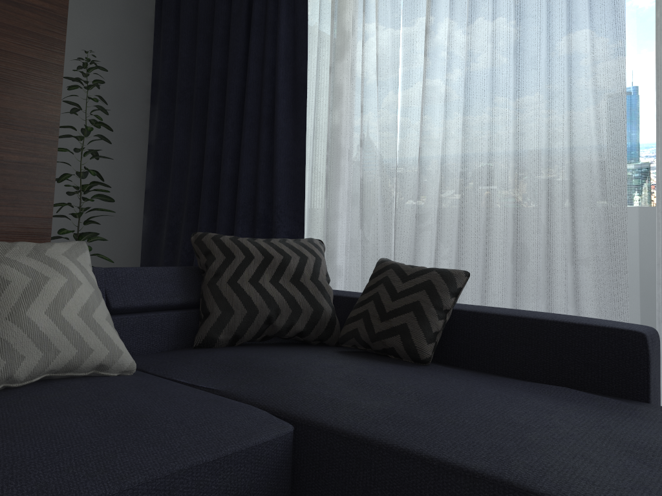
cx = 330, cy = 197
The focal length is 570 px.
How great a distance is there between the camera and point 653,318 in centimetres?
232

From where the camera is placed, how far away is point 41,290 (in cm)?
155

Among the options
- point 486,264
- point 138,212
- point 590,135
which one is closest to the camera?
point 590,135

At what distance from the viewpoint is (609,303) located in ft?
7.68

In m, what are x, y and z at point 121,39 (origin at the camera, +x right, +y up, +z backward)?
(-1.55, 1.17, -4.22)

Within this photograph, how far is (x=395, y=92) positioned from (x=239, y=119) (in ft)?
3.87

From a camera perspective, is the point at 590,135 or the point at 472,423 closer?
the point at 472,423

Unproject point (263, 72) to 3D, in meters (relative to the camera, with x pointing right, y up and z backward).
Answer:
(-0.43, 0.79, -3.62)

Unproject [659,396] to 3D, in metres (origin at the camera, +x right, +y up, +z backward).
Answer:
(1.01, -0.61, -1.75)

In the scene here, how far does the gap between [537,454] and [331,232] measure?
2159 mm

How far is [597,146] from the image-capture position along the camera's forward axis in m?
2.41

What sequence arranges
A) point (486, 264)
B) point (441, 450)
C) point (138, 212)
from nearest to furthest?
point (441, 450) → point (486, 264) → point (138, 212)

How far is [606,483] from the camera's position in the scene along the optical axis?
1.06 metres

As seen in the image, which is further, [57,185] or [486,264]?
[57,185]

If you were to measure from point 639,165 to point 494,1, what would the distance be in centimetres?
102

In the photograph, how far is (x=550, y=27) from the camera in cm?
257

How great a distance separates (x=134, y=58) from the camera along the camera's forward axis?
430 centimetres

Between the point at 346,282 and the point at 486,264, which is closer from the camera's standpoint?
the point at 486,264

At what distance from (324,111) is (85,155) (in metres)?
1.47

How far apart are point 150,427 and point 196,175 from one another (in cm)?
287

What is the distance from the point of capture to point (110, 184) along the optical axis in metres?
4.14

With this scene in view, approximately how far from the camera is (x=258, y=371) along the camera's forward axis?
1.73 metres

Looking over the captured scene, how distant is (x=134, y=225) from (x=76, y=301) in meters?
2.76
